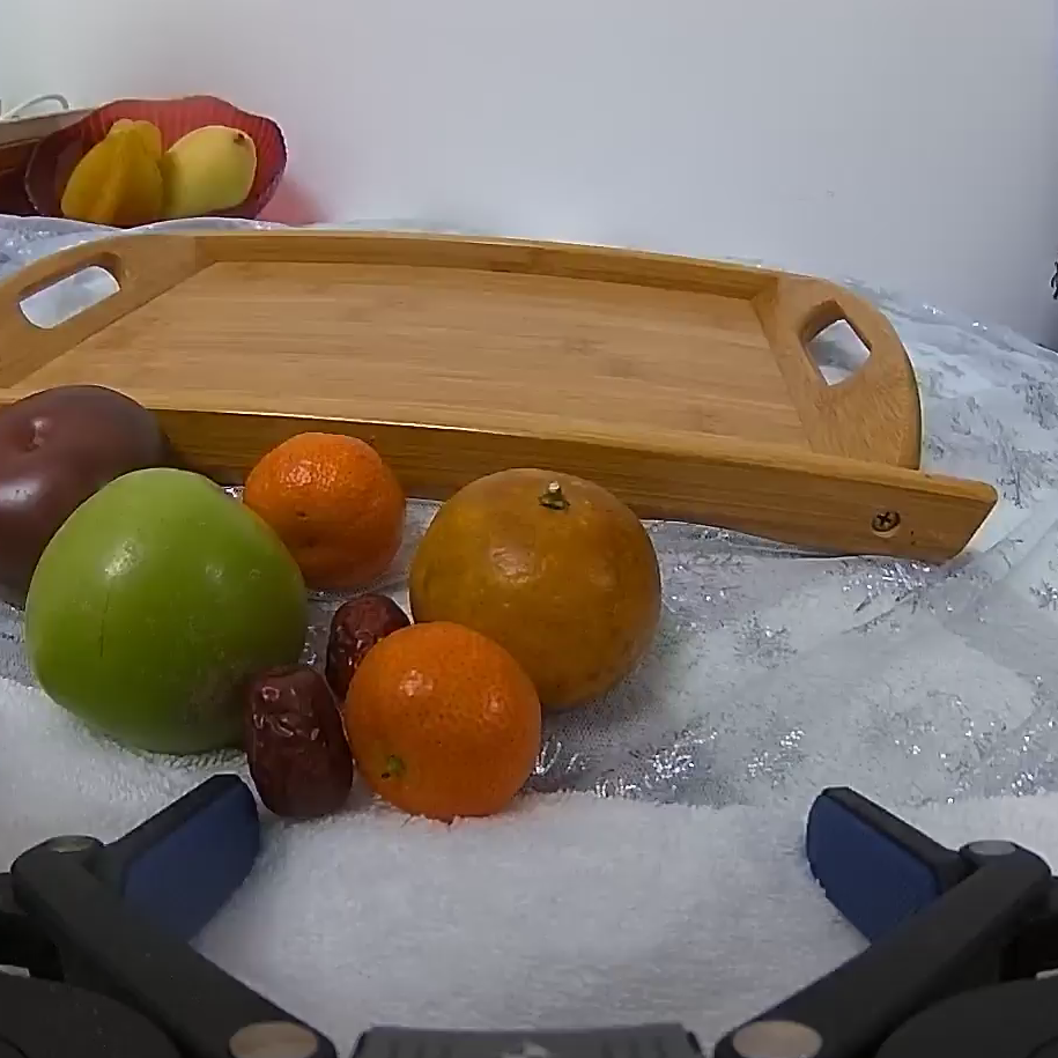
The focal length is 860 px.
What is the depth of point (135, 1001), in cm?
6.0
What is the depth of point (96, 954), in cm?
6.5
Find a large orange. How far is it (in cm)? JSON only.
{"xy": [535, 559], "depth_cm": 16.3}
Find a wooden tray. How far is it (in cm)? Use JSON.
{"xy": [651, 376], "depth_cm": 31.6}
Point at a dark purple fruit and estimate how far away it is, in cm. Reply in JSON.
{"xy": [297, 752], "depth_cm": 14.5}
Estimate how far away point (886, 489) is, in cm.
21.7
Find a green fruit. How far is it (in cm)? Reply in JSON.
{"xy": [163, 596], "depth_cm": 14.4}
